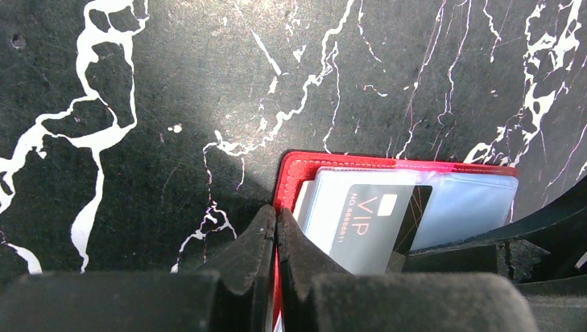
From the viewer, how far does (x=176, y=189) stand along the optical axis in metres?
0.127

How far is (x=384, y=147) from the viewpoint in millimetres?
164

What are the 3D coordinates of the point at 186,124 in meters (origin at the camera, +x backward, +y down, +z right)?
(-0.120, -0.015, -0.037)

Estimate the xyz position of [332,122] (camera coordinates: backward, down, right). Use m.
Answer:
(-0.147, -0.018, 0.016)

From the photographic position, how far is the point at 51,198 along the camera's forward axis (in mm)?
109

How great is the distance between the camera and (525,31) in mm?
177

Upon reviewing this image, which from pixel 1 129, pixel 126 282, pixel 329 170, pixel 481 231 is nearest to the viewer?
pixel 126 282

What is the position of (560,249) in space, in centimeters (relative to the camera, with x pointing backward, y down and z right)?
(-17.4, 4.1, 13.2)

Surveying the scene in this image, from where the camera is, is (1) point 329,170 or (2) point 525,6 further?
(2) point 525,6

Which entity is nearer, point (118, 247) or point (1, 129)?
point (1, 129)

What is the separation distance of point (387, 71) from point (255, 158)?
0.067m

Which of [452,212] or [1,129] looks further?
[452,212]

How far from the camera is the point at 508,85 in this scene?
187mm

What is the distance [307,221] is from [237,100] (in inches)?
2.33

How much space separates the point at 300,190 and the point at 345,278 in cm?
11.5

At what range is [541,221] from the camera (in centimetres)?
17.6

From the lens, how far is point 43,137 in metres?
0.102

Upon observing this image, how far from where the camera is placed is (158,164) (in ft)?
0.396

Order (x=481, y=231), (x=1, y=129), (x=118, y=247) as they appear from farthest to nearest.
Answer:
1. (x=481, y=231)
2. (x=118, y=247)
3. (x=1, y=129)

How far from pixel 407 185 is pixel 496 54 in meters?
0.079

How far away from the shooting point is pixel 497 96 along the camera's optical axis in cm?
18.6

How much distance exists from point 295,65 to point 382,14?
0.136 feet

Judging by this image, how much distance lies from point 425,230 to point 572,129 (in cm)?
13.5
